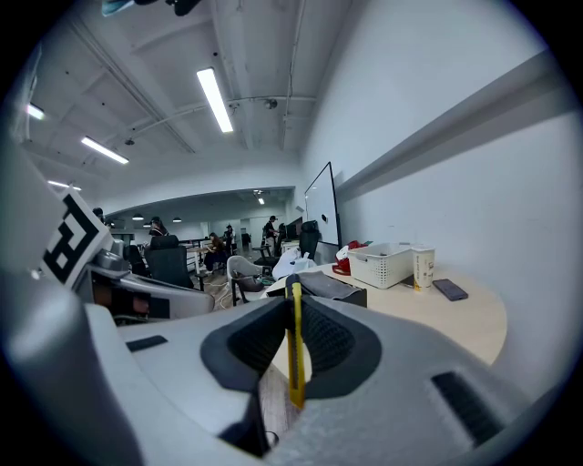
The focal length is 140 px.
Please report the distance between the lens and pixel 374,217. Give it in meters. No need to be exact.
1.13 m
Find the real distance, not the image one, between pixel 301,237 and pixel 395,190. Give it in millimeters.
1467 mm
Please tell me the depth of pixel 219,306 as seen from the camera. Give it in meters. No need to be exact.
1.74 m
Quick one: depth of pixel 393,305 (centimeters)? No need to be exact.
36 cm
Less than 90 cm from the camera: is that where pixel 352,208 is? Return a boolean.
False
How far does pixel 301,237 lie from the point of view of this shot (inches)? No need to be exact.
83 in
